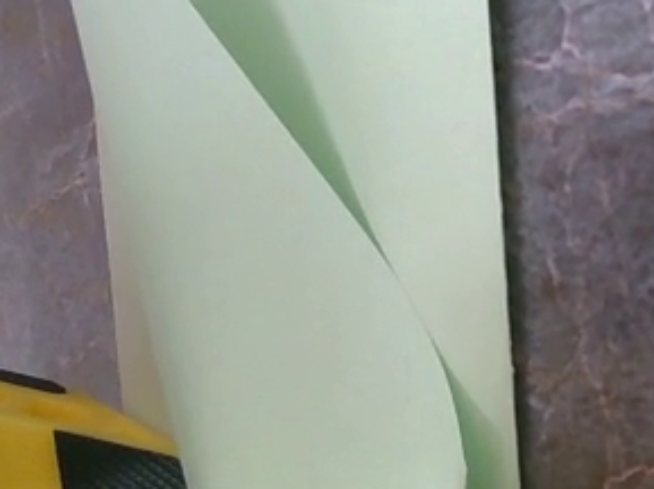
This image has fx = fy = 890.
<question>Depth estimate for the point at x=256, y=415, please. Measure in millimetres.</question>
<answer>118 millimetres</answer>
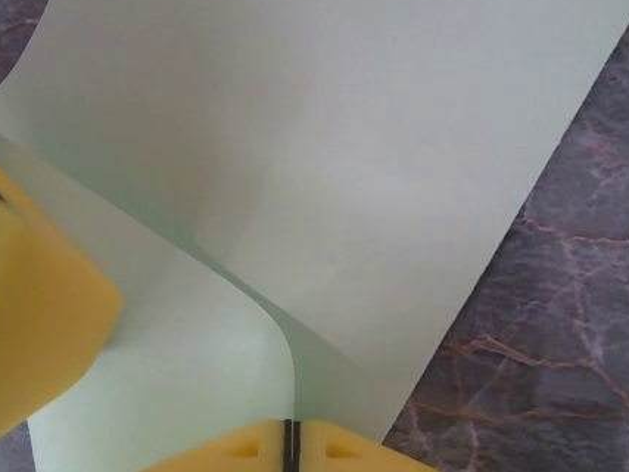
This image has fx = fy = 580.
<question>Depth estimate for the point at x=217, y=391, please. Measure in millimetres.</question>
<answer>97 millimetres</answer>
